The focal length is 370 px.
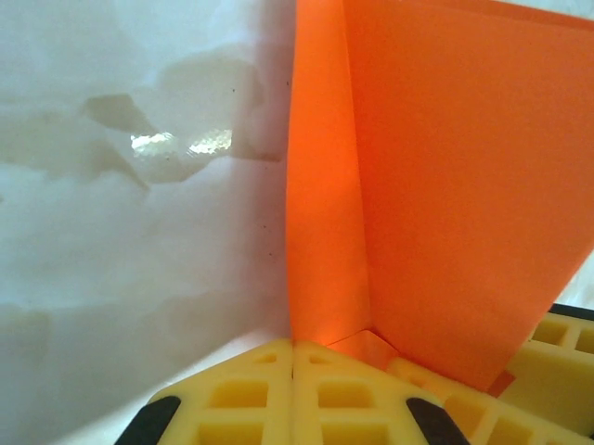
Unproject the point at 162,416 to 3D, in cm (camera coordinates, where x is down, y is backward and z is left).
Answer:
(3.0, -5.8, 2.0)

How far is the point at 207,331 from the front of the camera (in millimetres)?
96

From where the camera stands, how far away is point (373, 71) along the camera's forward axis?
0.085 m

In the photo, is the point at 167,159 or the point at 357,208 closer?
the point at 167,159

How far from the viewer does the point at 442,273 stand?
8.9 cm

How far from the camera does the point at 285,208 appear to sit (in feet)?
0.330

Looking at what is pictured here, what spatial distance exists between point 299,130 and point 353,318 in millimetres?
59

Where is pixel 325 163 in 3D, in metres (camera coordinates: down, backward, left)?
(-0.017, -0.100, -0.009)

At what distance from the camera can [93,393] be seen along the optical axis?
0.276ft

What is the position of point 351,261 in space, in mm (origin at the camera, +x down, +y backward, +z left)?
(11, -109, -18)

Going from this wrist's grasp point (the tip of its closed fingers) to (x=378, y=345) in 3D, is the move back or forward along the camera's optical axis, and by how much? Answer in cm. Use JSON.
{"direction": "forward", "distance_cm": 2.1}

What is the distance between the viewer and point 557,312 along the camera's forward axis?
0.335ft

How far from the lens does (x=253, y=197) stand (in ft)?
0.312

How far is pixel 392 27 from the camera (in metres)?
0.076

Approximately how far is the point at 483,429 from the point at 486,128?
6.6 centimetres

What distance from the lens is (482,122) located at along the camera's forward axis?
0.068m

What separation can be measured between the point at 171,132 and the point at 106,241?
0.091 ft

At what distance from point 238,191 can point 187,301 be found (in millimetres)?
31

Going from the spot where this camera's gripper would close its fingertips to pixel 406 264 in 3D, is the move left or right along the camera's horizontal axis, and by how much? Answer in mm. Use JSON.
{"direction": "right", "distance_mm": 30}

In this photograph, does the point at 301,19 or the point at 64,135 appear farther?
the point at 301,19

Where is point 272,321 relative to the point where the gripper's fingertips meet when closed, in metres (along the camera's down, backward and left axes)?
(-0.006, -0.013, 0.006)

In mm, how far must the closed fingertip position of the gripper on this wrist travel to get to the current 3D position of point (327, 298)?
22

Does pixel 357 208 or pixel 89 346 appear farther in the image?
pixel 357 208
